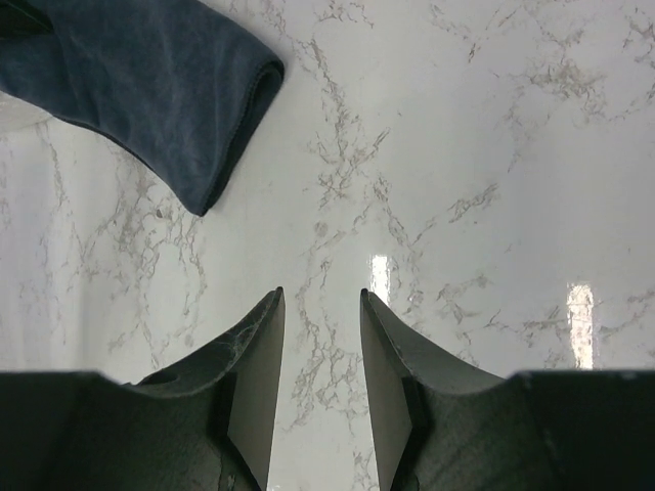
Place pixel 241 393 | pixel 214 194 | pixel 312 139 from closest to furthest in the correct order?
pixel 241 393 < pixel 312 139 < pixel 214 194

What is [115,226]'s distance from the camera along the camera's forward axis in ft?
1.556

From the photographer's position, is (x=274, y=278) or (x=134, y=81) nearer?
(x=274, y=278)

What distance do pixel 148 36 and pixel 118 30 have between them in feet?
0.105

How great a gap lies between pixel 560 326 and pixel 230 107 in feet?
1.025

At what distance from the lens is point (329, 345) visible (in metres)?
0.338

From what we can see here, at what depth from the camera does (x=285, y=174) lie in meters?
0.358

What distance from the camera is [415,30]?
0.302m

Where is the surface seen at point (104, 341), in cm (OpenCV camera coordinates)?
(-27.0, 11.6, 48.5)

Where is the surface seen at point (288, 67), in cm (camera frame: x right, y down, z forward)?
(-3.4, -16.1, 35.6)

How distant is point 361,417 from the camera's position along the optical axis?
1.062 feet

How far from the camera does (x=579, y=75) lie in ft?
0.824

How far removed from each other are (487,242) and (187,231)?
29.2cm

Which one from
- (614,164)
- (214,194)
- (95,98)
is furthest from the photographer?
(95,98)

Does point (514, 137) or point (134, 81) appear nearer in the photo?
point (514, 137)

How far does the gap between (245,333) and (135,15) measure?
16.02 inches

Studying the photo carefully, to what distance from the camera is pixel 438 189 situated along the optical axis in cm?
29.4

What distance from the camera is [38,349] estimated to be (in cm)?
55.7

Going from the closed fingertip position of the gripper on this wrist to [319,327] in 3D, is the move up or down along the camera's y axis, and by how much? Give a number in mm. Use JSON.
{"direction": "down", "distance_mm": 49}

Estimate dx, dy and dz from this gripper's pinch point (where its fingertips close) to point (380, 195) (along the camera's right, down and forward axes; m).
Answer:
(0.045, -0.061, 0.167)

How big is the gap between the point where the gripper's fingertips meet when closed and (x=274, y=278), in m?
0.219

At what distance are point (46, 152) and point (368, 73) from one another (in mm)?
477

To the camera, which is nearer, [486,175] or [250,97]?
[486,175]

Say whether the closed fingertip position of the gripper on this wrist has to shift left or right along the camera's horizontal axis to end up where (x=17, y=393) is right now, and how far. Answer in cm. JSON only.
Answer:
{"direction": "left", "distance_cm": 2.4}

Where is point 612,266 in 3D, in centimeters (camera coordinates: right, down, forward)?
(17.6, 1.2, 24.3)

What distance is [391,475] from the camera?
86 mm

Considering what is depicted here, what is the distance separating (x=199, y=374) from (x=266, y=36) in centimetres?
36.6
